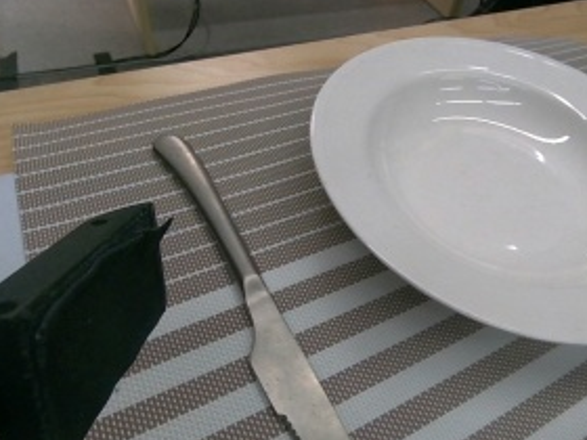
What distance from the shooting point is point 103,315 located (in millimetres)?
74

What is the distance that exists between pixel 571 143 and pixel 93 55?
1.61 meters

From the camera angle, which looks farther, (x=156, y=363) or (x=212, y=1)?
(x=212, y=1)

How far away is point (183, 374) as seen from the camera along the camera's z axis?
0.612 ft

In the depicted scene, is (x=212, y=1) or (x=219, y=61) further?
(x=212, y=1)

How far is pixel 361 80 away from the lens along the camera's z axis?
0.26m

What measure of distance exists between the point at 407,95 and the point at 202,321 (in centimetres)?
17.6

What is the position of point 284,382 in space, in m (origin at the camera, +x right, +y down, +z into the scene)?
(-0.003, 0.065, 0.184)

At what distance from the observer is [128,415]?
0.578 feet

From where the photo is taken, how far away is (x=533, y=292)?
0.19 meters

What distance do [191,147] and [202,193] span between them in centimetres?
3.6

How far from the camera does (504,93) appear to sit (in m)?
0.28

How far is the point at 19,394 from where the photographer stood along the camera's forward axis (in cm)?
6.1

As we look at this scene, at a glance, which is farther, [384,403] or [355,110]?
[355,110]

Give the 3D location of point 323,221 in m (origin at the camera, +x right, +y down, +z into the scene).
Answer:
(0.016, 0.001, 0.239)

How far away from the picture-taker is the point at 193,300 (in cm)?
20.7

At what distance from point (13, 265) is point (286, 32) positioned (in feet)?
5.53

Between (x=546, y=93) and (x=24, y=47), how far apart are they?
1721 millimetres

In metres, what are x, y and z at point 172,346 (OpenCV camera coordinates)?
(-0.049, 0.052, 0.194)

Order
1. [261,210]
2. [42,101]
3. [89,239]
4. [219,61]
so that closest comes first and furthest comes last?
[89,239] < [261,210] < [42,101] < [219,61]

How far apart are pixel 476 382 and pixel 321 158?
0.12 m

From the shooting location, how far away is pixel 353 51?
372 mm

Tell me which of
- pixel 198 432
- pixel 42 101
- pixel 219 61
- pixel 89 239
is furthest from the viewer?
pixel 219 61
